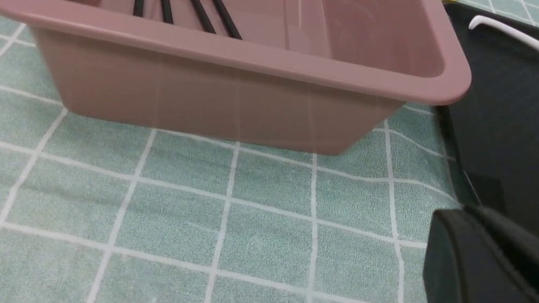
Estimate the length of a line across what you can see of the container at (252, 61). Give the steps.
Physical size ≈ 20.0 cm
Edge pixels: (36, 41), (458, 41)
Apparent size = 458 − 36 = 422 px
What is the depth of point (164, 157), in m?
0.255
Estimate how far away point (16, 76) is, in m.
0.263
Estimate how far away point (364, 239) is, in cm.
25.7
